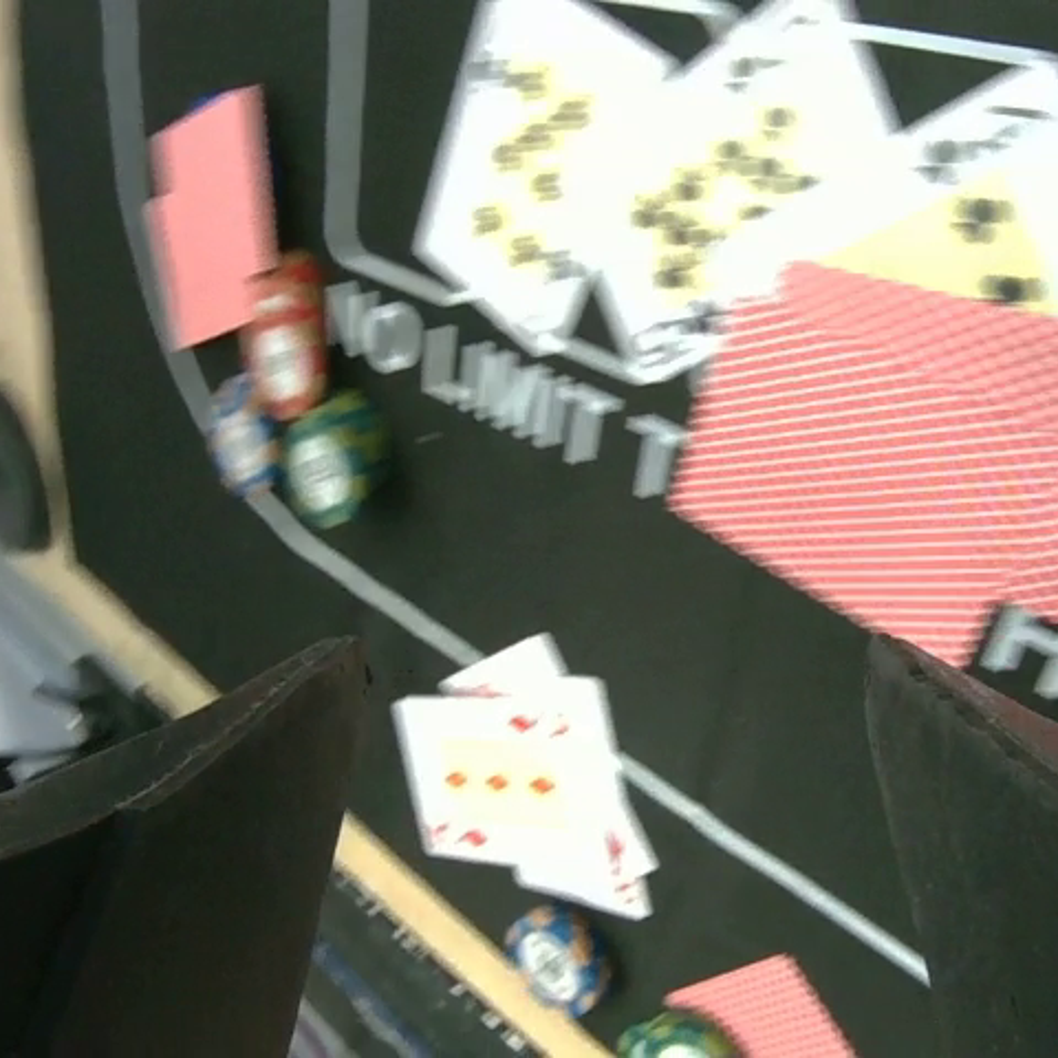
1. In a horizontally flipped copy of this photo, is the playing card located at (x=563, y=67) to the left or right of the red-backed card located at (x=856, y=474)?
right
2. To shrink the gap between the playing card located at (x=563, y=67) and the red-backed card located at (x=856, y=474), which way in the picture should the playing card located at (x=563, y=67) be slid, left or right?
right
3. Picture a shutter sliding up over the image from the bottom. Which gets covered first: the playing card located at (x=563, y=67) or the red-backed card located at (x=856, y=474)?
the red-backed card
